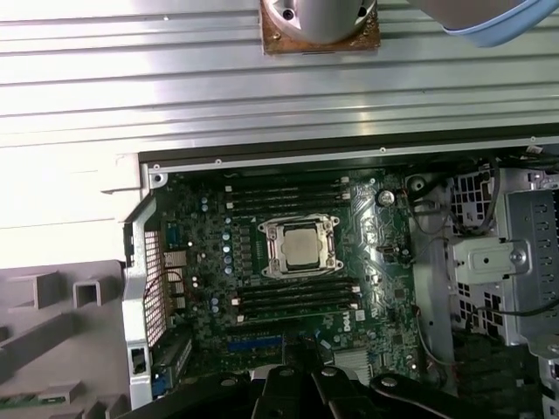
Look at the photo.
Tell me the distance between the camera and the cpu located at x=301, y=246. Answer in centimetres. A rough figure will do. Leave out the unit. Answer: 42
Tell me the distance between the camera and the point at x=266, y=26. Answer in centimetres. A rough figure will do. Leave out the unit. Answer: 45
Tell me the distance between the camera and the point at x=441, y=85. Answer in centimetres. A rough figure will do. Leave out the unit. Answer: 47
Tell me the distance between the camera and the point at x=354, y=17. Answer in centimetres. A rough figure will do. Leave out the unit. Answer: 42
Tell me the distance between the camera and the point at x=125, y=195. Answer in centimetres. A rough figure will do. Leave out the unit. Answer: 28
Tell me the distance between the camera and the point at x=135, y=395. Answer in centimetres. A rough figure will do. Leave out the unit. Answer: 27
